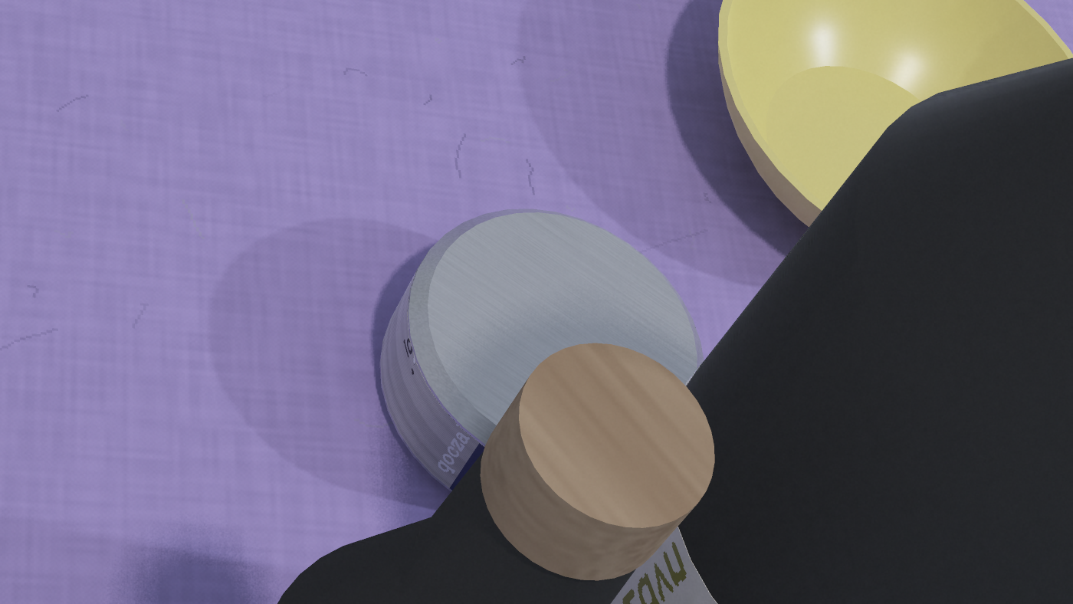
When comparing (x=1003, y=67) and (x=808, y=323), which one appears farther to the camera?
(x=1003, y=67)

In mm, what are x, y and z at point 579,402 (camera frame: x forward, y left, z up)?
(295, -6, -14)

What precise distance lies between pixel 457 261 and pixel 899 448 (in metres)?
0.243

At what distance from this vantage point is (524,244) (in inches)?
22.21

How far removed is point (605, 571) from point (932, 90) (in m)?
0.434

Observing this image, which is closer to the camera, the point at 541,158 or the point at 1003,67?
the point at 541,158

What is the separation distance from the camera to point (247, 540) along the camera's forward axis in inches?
20.71

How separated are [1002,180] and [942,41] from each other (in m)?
0.397

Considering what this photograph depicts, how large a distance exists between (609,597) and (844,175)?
1.231 feet

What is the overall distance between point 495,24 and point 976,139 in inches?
13.71

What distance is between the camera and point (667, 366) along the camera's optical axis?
558 millimetres

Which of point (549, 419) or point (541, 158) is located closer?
point (549, 419)

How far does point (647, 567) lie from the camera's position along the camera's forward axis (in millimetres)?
394

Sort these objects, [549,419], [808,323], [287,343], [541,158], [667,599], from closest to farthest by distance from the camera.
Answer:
[549,419], [808,323], [667,599], [287,343], [541,158]

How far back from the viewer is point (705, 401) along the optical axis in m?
0.378

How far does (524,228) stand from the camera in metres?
0.567

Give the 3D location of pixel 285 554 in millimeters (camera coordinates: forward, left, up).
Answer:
(528, 64, -64)

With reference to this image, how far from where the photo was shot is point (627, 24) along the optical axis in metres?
0.675

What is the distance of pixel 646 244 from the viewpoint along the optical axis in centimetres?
62.6

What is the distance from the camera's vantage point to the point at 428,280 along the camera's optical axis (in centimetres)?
54.7

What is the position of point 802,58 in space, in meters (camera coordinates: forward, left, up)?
(0.685, -0.088, 0.081)

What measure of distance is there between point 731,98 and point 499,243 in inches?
3.96

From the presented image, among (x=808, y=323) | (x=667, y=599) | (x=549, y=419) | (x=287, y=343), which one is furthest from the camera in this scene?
(x=287, y=343)
